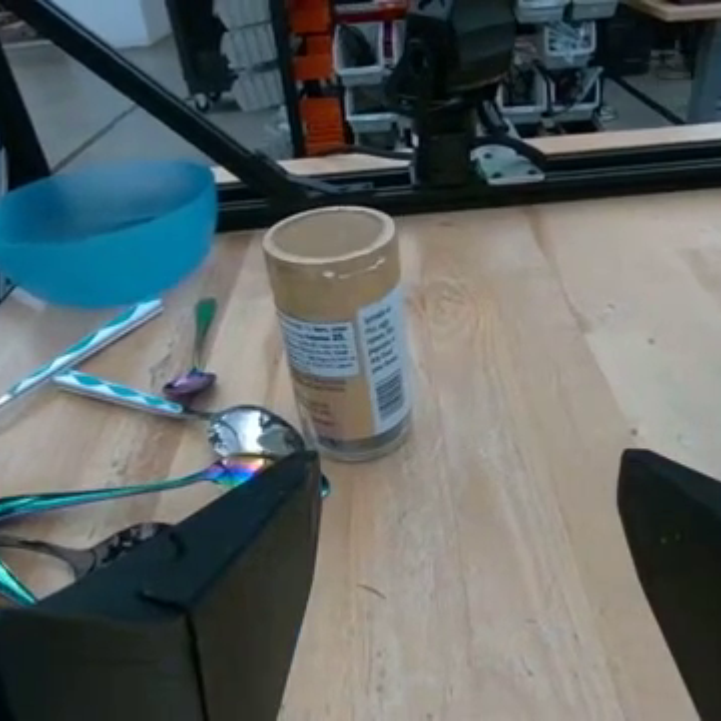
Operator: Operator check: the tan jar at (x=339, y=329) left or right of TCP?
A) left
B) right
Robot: A) left
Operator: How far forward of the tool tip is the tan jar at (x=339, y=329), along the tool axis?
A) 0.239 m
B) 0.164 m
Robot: B) 0.164 m
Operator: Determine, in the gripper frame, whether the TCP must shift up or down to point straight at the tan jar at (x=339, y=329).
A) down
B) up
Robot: A) down
